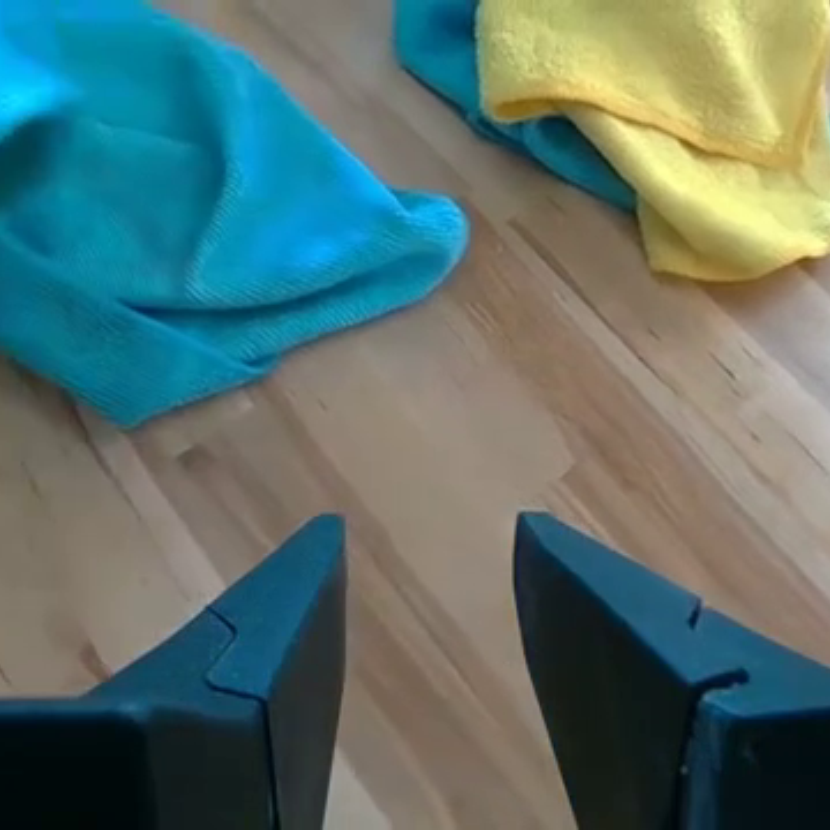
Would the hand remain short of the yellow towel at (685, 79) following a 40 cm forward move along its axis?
No
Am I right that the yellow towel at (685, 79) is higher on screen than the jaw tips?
Yes
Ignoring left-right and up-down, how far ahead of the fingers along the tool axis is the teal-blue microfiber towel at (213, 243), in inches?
Roughly 7.0 in
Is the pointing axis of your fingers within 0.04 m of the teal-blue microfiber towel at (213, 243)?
No
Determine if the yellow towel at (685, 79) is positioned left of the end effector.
No
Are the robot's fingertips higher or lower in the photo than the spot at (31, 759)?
Higher
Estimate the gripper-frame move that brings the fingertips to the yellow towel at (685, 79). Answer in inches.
Right by 4.5 in / up by 3.0 in / forward by 8.9 in
